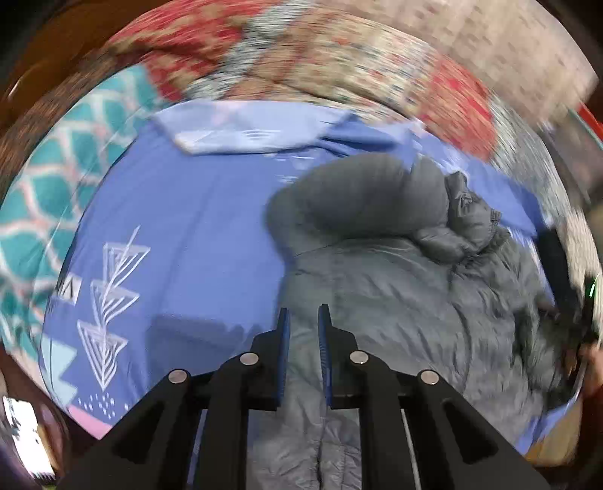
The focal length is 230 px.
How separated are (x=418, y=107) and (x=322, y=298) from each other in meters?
0.449

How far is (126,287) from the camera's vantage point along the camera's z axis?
0.225m

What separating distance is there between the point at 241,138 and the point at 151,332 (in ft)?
1.027

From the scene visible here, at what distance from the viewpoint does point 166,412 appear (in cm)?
4.6

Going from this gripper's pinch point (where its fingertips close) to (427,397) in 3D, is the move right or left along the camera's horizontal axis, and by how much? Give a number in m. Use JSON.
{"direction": "right", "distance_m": 0.037}

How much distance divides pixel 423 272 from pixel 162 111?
536mm

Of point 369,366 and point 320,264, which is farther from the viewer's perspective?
point 320,264

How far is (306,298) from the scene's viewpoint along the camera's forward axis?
25.4cm

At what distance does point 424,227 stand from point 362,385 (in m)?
0.266

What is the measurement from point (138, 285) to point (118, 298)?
3.5 centimetres

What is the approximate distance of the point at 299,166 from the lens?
34.8cm

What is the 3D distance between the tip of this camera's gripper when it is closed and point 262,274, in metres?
0.142

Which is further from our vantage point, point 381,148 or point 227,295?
point 381,148

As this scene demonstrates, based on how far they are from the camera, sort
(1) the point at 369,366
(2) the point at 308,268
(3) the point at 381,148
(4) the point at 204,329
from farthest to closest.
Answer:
(3) the point at 381,148 > (2) the point at 308,268 > (4) the point at 204,329 > (1) the point at 369,366

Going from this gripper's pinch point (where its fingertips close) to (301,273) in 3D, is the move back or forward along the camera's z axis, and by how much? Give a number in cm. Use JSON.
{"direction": "forward", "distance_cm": 13.7}

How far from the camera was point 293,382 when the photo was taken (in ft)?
0.694

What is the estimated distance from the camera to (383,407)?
51mm

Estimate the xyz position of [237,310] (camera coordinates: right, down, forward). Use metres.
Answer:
(-0.070, 0.060, 0.241)

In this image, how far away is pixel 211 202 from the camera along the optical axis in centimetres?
29.7

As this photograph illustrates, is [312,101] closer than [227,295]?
No

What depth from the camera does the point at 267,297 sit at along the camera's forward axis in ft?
0.829

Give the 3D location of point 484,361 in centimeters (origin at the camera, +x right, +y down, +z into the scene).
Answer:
(25.3, 14.8, 22.4)

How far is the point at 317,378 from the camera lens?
216 millimetres

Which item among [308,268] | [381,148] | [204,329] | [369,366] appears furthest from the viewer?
[381,148]

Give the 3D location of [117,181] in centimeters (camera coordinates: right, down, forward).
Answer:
(-30.7, -12.3, 28.0)

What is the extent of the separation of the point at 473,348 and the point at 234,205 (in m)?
0.377

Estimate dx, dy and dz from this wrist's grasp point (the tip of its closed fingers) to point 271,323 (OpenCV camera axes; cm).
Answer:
(-3.3, 3.8, 11.0)
